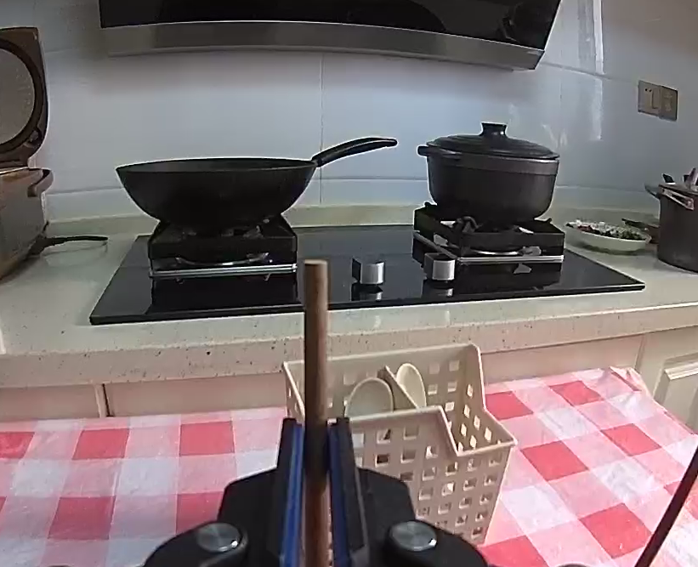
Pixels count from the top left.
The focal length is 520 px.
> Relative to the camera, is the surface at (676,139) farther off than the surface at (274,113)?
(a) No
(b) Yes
b
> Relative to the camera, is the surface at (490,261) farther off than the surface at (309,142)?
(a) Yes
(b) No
b
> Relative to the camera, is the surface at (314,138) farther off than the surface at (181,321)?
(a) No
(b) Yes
b
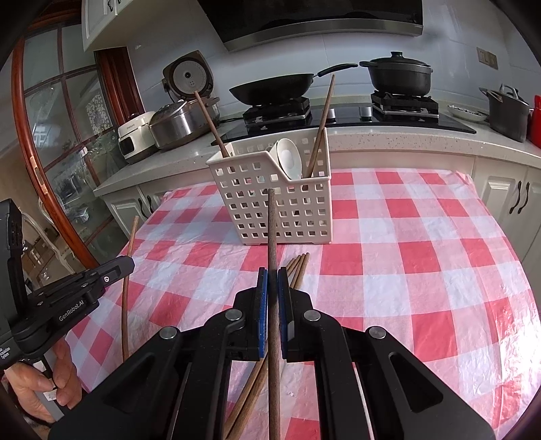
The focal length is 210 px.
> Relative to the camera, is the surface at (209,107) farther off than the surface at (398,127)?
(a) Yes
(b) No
a
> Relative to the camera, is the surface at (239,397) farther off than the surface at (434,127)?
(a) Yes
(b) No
b
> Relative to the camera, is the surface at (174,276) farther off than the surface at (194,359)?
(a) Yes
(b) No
a
